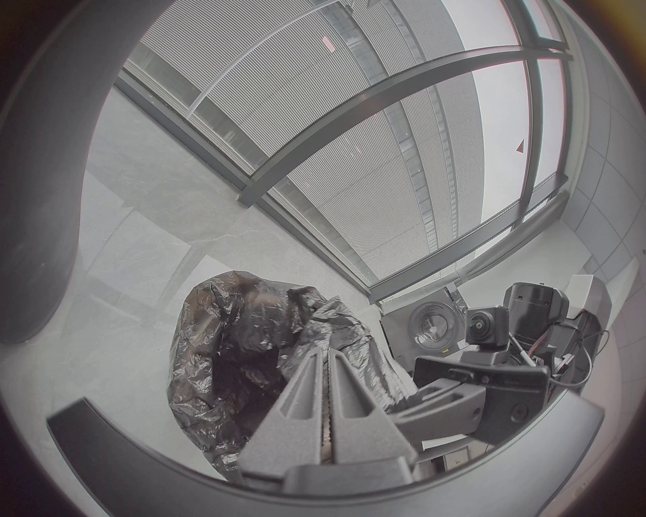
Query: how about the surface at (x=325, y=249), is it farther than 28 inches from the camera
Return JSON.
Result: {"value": true}
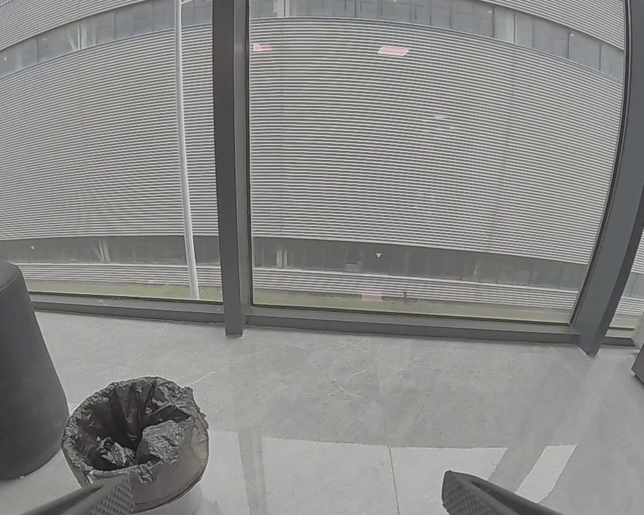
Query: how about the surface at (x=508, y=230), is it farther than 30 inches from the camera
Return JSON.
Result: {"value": true}
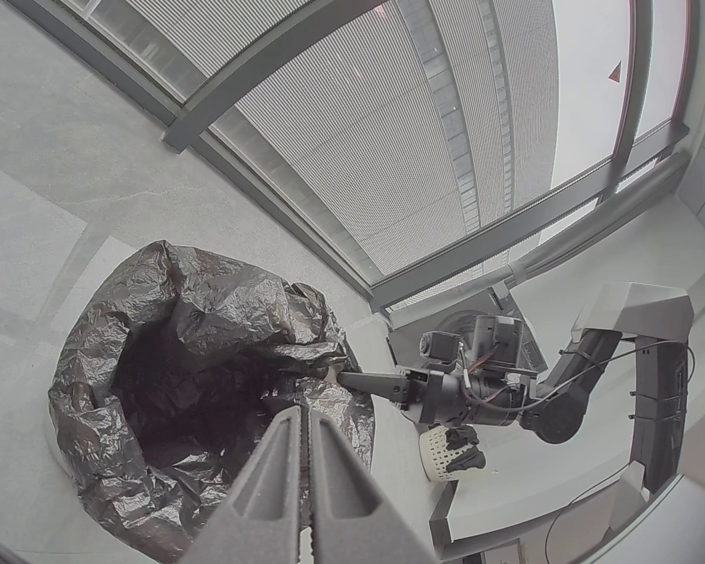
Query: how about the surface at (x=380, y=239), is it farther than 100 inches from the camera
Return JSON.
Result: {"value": false}
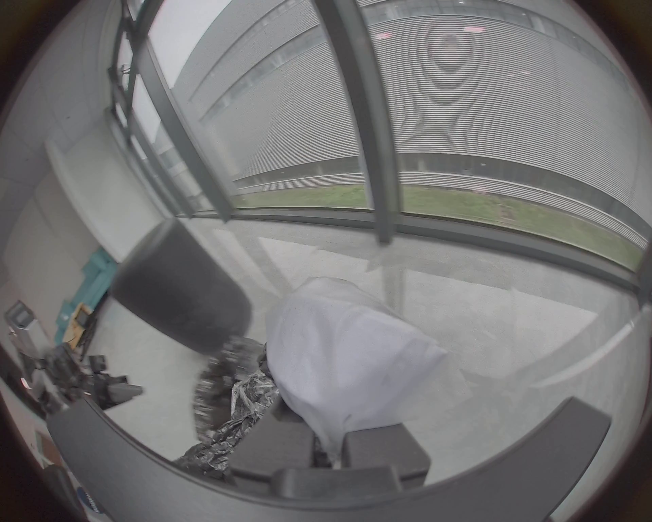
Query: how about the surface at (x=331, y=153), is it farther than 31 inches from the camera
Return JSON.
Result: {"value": false}
